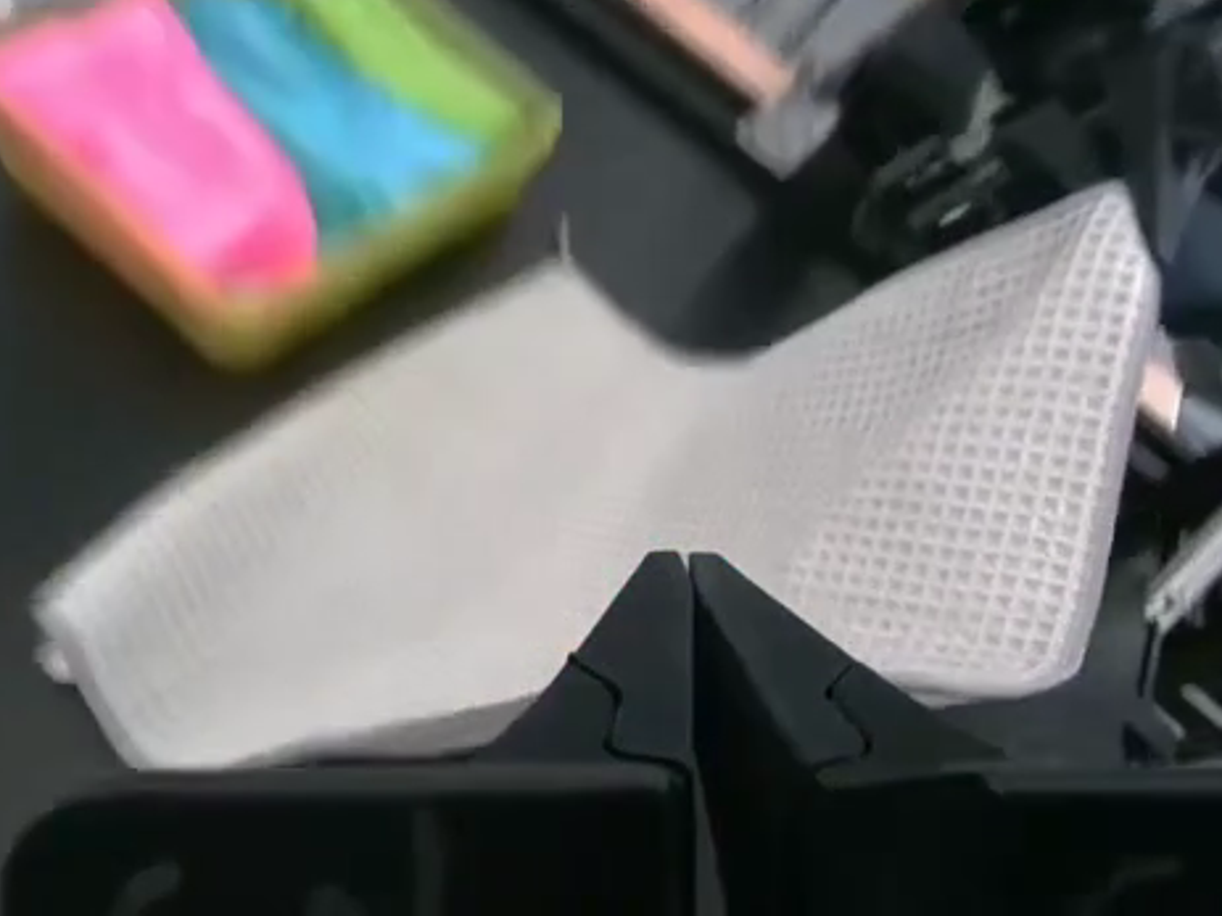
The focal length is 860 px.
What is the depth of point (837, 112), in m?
0.639
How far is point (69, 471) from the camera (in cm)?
36.3
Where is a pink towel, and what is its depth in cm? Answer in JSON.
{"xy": [101, 75], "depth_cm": 40.0}
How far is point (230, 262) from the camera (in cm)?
38.2
